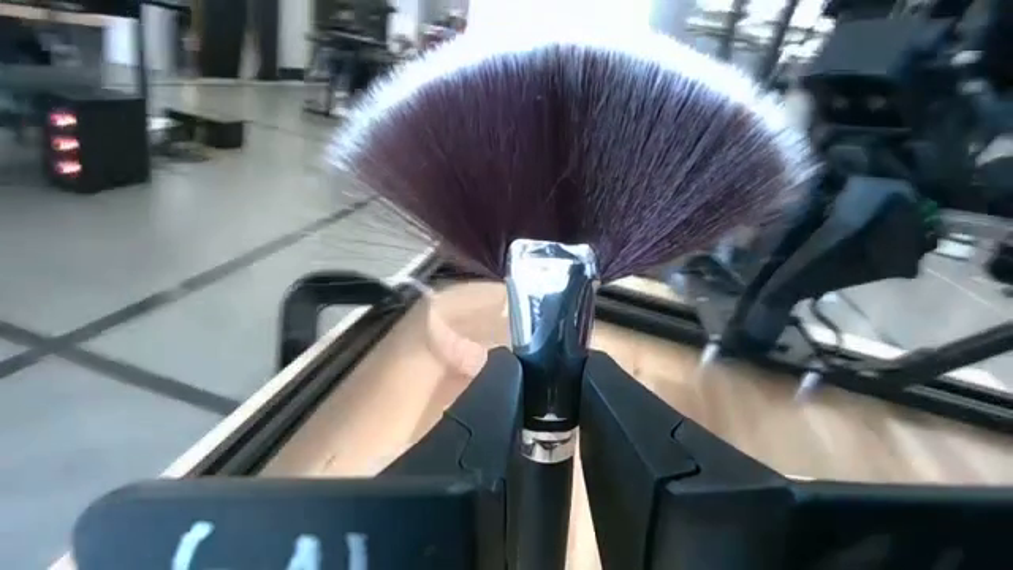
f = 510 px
Straight-line distance, the silver ferrule located at 550,268 to the brush located at 578,149: 1 inch.
The distance from the camera to the brush located at 578,149 is 4 inches.
In camera coordinates, the silver ferrule located at 550,268 has a depth of 4 inches.
